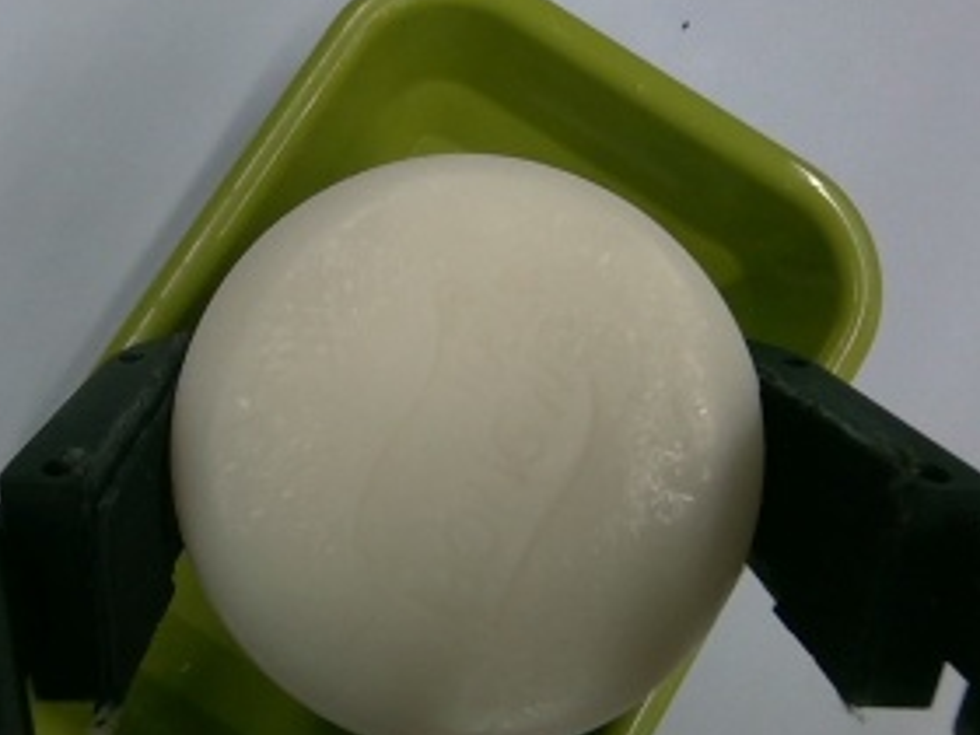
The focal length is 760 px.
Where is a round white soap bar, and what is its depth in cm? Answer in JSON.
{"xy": [470, 411], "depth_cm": 7.6}
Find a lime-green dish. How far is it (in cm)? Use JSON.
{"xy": [453, 64], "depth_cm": 13.0}
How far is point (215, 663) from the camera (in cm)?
12.7
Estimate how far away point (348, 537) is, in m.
0.075
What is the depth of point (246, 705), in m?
0.125
